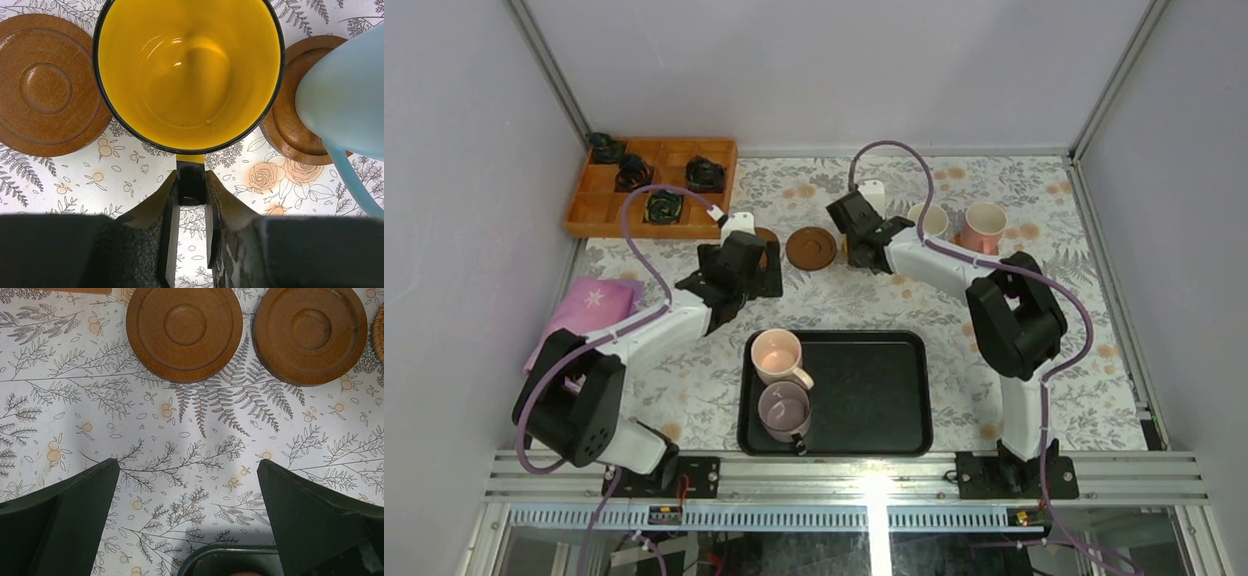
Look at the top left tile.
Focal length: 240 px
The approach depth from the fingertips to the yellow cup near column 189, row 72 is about 68 millimeters.
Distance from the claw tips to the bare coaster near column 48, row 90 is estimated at 139 millimeters.
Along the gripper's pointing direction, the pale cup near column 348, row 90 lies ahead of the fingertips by 24 millimeters.
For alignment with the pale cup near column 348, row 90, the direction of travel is right.
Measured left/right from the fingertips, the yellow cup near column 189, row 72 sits 3 millimeters left.
